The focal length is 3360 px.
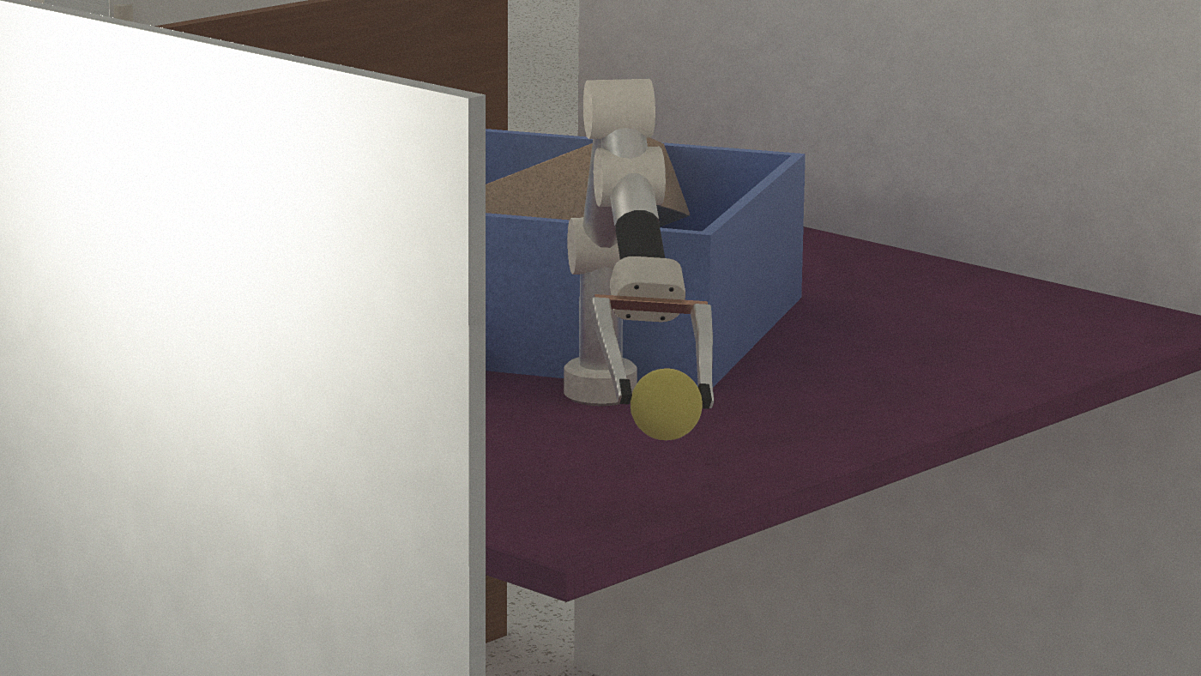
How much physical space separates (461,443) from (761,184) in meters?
0.926

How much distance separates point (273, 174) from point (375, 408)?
0.227m

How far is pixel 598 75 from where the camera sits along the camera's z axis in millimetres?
4396

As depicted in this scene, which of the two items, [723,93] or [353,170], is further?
[723,93]

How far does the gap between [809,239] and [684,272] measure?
677 mm

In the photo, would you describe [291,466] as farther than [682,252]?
No

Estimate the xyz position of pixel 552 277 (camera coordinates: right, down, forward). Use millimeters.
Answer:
(-51, -64, 3533)

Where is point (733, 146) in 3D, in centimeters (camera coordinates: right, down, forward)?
(16.8, -24.3, 425.9)

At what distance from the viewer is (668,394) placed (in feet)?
10.118

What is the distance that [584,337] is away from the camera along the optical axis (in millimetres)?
3466

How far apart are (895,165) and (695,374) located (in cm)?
67.5

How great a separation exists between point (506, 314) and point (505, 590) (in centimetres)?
124.2

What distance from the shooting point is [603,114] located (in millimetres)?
3286

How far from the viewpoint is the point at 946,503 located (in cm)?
413.4

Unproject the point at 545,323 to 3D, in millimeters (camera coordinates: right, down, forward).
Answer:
(-58, -15, 3549)

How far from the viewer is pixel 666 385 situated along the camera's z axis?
10.130 ft

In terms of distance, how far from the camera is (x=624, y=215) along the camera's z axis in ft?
10.713

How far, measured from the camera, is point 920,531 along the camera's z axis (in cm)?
417.1

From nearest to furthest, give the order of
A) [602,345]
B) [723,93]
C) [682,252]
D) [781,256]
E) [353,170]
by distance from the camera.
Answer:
[353,170] < [602,345] < [682,252] < [781,256] < [723,93]

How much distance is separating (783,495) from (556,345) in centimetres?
44.0

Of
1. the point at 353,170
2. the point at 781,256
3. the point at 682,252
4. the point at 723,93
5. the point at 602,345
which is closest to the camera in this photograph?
the point at 353,170

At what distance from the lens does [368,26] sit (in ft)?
14.205

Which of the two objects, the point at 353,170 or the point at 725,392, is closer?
the point at 353,170
